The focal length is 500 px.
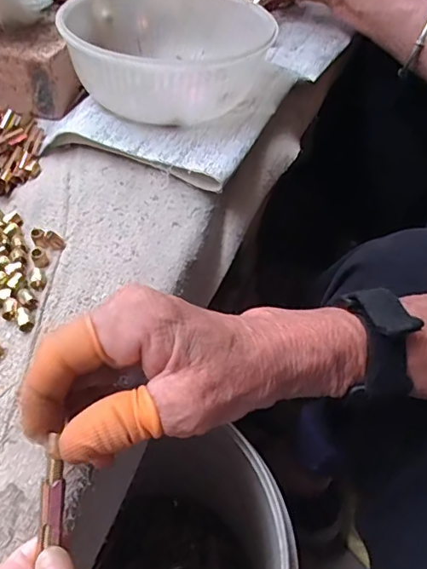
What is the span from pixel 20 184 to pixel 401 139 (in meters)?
0.429

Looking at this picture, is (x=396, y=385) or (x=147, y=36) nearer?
(x=396, y=385)

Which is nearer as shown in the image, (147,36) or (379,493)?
(379,493)

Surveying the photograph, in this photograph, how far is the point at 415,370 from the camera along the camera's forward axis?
26.8cm

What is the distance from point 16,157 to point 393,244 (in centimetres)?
29.2

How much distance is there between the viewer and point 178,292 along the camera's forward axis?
0.329 meters

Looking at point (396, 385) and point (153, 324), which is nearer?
point (153, 324)

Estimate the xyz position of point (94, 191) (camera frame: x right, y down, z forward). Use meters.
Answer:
(-0.086, -0.067, 0.360)

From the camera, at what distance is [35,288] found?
1.021 feet

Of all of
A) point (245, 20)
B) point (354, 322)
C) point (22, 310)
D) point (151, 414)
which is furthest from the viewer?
point (245, 20)

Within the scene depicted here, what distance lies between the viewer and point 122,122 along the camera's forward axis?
37.7 centimetres

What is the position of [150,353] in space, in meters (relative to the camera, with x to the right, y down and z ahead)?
(-0.026, 0.028, 0.205)

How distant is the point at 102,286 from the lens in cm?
31.4

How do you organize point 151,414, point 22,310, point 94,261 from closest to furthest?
point 151,414 < point 22,310 < point 94,261

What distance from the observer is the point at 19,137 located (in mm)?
394

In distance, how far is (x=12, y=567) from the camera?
7.76 inches

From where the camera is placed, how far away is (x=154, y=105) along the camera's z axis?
1.160 feet

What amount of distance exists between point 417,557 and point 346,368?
0.160m

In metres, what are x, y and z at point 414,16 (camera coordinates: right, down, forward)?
(0.179, -0.240, 0.471)

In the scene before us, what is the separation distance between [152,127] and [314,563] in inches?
24.46

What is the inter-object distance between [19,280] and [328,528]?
21.63 inches

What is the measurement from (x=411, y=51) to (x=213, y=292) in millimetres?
309

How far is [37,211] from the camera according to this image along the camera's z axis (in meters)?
0.355
